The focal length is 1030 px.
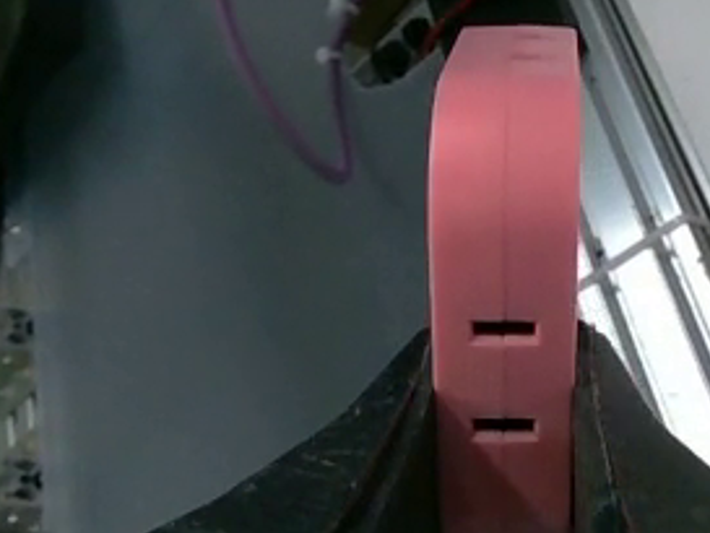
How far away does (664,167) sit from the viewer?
0.41 metres

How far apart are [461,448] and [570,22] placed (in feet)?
1.22

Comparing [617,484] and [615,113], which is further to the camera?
[615,113]

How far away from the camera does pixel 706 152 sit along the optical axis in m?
0.39

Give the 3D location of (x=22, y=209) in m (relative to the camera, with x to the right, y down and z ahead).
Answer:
(-0.262, -0.047, 0.882)

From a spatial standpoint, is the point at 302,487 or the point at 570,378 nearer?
the point at 302,487

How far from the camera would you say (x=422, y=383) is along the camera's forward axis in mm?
126

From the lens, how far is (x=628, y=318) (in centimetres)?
40.7

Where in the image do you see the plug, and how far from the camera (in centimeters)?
(505, 256), 11.1 centimeters

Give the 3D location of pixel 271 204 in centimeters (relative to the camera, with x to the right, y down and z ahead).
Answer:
(-4.6, -3.7, 61.5)

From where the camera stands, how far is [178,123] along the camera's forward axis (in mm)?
721

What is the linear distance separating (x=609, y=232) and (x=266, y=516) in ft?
1.16

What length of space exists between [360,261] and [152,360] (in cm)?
19.8

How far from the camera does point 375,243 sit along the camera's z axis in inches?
21.05

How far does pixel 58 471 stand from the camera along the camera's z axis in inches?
29.21

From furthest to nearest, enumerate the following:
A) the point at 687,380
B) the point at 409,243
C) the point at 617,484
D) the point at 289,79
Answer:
1. the point at 289,79
2. the point at 409,243
3. the point at 687,380
4. the point at 617,484

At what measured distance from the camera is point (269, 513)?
0.09 m

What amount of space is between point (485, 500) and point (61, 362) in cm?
68.6
